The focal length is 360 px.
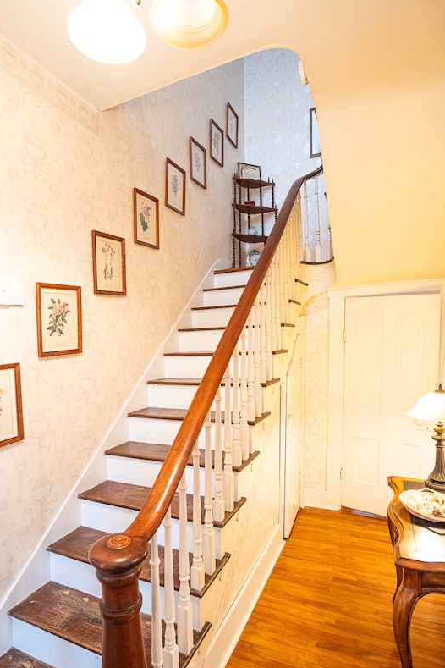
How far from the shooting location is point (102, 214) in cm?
215

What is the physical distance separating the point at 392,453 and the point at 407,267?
4.96 feet

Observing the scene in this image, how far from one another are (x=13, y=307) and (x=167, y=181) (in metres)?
1.67

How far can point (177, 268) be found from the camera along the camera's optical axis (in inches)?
117

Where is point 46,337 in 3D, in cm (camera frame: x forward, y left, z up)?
(176, 86, -2)

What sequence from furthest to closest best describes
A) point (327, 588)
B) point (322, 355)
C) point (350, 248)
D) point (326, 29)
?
1. point (322, 355)
2. point (350, 248)
3. point (327, 588)
4. point (326, 29)

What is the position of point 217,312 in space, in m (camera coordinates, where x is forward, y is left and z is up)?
(3.06, 0.05, 0.17)

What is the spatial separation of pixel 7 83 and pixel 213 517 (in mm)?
2105

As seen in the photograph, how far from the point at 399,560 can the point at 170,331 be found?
6.65 feet

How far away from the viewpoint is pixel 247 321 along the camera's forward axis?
1964mm

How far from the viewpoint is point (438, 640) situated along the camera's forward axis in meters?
1.84

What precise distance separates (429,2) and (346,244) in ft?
4.85

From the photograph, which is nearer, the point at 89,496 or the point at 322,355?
the point at 89,496

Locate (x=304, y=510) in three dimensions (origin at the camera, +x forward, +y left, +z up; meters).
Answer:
(3.27, -0.74, -1.61)

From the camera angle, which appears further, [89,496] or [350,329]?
[350,329]

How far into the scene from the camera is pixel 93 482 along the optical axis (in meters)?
2.01

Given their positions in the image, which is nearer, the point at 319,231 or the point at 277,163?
the point at 319,231

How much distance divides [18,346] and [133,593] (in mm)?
1194

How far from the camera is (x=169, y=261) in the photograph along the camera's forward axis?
9.37 ft

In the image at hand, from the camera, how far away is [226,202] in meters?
3.98

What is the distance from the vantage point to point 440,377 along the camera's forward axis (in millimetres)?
2878

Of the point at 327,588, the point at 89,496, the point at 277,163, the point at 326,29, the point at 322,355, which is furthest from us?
the point at 277,163

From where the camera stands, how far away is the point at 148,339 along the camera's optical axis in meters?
2.57
